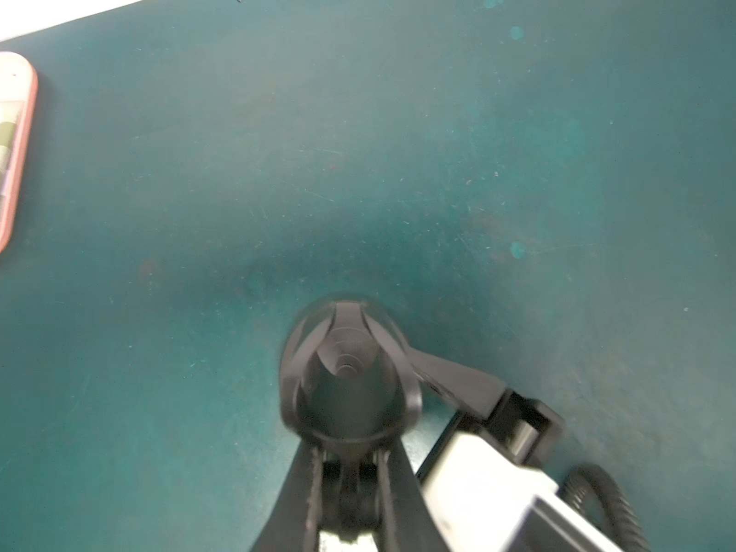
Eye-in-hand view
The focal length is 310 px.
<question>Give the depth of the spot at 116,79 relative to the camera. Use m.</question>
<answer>roughly 0.307 m</answer>
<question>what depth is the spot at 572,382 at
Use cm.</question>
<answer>roughly 26.9 cm</answer>
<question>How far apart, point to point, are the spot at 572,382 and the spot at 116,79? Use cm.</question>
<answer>roughly 52.1 cm</answer>
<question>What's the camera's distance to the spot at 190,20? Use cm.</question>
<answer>roughly 32.1 cm</answer>
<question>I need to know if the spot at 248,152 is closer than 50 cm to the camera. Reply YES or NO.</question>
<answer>YES</answer>
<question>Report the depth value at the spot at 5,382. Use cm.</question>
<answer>roughly 25.4 cm</answer>
